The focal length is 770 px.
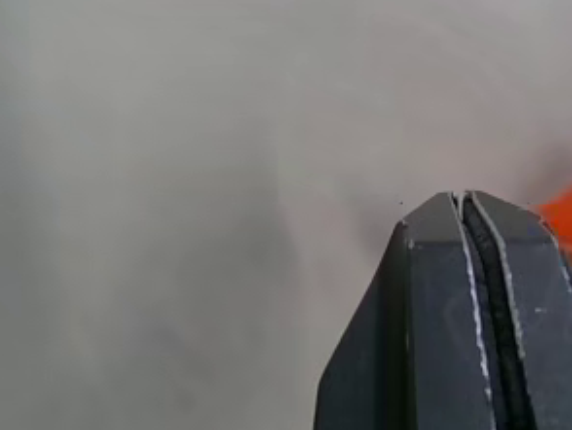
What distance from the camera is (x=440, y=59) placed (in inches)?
7.88

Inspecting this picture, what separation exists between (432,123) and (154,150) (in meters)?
0.07

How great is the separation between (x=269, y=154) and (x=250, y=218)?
0.63 inches

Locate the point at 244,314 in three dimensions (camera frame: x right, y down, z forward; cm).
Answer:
(-0.7, 1.8, 14.4)

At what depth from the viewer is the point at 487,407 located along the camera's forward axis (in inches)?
2.41

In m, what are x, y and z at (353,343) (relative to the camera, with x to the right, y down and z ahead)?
(0.006, 0.012, 0.073)

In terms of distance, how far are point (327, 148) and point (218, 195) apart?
0.03 meters

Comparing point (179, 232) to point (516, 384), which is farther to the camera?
point (179, 232)

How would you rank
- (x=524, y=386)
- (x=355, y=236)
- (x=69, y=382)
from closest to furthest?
1. (x=524, y=386)
2. (x=69, y=382)
3. (x=355, y=236)

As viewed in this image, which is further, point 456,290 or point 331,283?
point 331,283

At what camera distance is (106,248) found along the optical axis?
0.14 meters

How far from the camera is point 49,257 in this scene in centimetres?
13.4

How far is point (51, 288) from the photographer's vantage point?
5.20 inches

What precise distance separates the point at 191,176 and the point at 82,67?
2.9 centimetres

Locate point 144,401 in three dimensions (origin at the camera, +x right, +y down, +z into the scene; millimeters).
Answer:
(-22, 30, 130)

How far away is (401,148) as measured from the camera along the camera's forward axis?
17.9cm

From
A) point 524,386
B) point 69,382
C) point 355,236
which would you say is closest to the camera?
point 524,386

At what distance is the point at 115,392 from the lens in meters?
0.13

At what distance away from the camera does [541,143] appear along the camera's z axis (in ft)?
0.66

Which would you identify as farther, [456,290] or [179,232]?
[179,232]

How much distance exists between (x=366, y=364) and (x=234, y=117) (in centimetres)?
10.0

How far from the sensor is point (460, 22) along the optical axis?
8.32 inches
